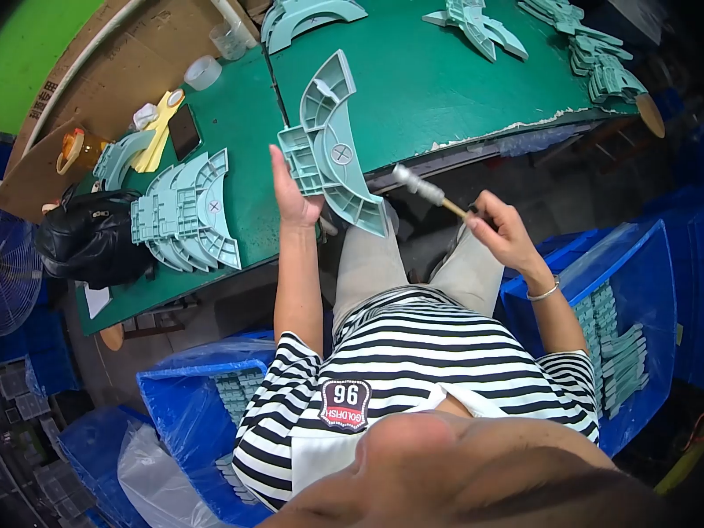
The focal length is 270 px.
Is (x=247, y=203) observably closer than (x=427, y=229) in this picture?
Yes

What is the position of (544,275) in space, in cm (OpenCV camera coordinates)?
(26.5, 1.4, 30.4)

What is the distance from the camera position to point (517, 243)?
29.5 centimetres

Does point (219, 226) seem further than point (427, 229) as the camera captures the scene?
No

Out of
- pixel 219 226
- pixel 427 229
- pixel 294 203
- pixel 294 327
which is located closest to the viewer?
pixel 294 203

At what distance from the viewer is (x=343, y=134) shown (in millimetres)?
309

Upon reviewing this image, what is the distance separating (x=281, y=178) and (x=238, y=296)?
45.69 inches

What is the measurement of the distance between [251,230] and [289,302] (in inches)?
7.37

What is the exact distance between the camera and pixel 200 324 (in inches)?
53.88

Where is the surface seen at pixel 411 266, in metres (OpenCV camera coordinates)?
(0.261, 0.011, 1.169)

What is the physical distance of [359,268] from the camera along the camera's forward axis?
67.1 centimetres

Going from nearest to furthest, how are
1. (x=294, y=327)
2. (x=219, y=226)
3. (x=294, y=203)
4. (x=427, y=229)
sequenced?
1. (x=294, y=203)
2. (x=294, y=327)
3. (x=219, y=226)
4. (x=427, y=229)

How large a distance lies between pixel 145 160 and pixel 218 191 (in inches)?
13.09

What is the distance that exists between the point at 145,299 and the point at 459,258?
0.815 meters

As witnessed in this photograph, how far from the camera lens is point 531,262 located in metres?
0.298

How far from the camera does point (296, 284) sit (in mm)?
401

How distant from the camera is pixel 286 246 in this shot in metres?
0.389

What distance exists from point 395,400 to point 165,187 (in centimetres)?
56.8

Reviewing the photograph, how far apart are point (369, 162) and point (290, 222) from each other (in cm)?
18.8

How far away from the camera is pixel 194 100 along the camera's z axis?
1.728 feet

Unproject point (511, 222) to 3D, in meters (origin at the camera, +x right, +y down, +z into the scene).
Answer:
(0.198, -0.052, 0.291)

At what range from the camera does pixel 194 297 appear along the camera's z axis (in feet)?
4.206
